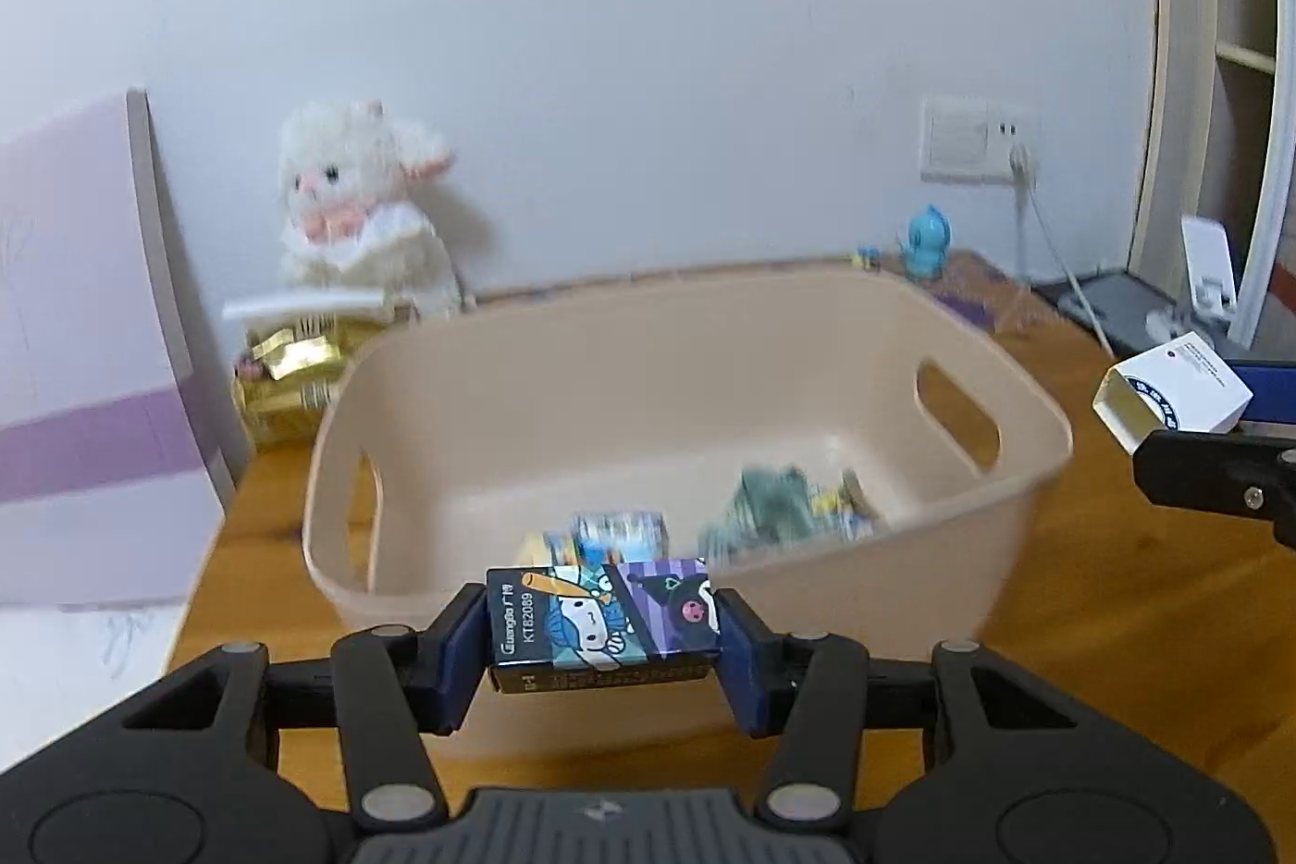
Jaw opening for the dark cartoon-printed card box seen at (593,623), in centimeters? 2.5 centimeters
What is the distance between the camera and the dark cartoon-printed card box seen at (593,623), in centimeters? 13.6 centimeters
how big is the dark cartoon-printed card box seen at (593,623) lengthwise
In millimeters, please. 45 millimeters
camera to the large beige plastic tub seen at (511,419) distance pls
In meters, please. 0.386 meters
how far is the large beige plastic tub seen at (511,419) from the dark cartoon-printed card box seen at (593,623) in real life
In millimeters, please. 259 millimeters
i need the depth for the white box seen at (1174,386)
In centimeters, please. 13.5 centimeters
